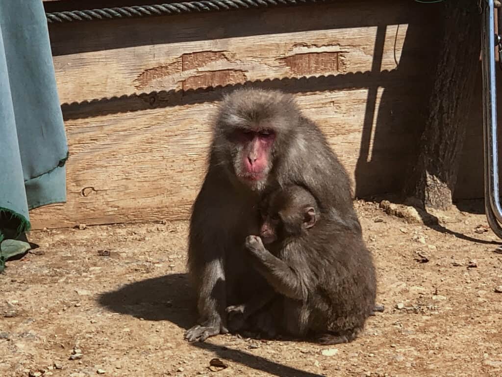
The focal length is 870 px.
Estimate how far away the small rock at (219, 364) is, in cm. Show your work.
Endpoints: (209, 365), (228, 365)
Actual size ≈ 9.3 cm
Size in pixels = 228 − 209 = 19 px
Depth = focal length × actual size / size in pixels = 870 × 9.3 / 19 = 425.8 cm
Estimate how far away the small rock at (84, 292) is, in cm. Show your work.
Endpoints: (76, 292), (91, 292)
Actual size ≈ 9.0 cm
Size in pixels = 91 − 76 = 15 px
Depth = focal length × actual size / size in pixels = 870 × 9.0 / 15 = 522.0 cm
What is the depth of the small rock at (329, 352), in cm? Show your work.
Endpoints: (321, 352), (338, 352)
Actual size ≈ 8.7 cm
Size in pixels = 338 − 321 = 17 px
Depth = focal length × actual size / size in pixels = 870 × 8.7 / 17 = 445.2 cm
